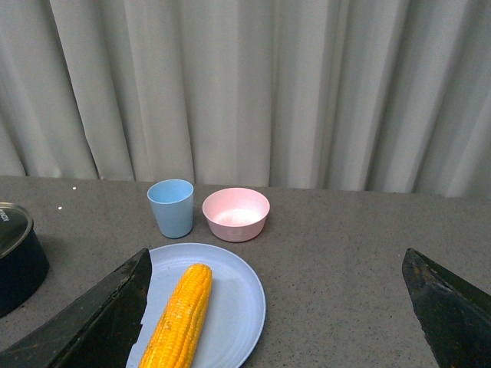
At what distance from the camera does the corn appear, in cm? 34.1 centimetres
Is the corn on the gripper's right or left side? left
